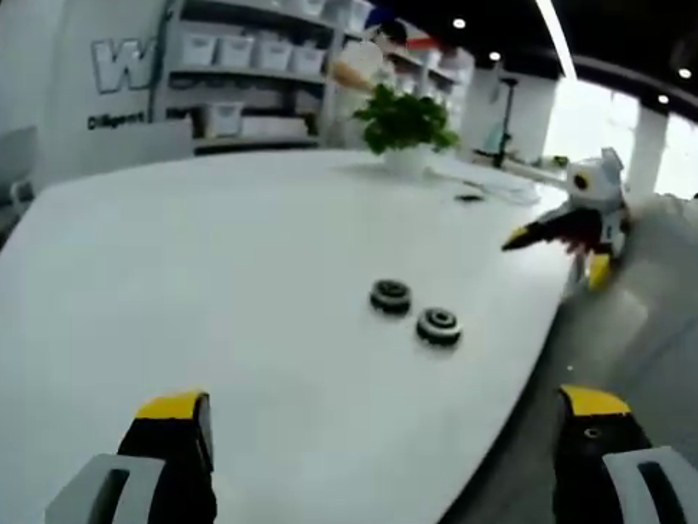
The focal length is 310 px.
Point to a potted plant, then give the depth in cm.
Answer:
(403, 121), 87.1 cm

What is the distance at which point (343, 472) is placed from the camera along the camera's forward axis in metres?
0.151

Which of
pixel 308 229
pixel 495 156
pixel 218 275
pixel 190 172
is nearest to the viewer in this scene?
pixel 218 275

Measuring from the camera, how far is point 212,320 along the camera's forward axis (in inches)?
10.29

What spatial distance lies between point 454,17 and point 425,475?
5086 mm

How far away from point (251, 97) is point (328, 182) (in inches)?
90.09

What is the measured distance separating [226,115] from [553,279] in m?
2.436

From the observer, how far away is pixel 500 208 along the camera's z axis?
78.5 centimetres

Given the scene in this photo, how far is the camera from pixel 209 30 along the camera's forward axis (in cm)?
183.3

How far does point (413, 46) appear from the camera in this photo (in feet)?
10.826

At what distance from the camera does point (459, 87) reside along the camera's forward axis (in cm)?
396.9

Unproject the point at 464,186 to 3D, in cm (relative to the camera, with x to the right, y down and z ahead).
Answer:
(40.5, -26.8, 100.6)

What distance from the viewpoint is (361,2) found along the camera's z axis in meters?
2.254

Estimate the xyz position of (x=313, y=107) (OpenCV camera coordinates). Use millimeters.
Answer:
(-398, -1577, 2844)

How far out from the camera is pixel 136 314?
24.6cm

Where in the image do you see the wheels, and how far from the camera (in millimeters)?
(389, 295), 300 millimeters

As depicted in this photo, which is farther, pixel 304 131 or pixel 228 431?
pixel 304 131

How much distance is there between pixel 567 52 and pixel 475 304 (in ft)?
14.835

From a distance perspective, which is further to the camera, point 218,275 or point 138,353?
point 218,275
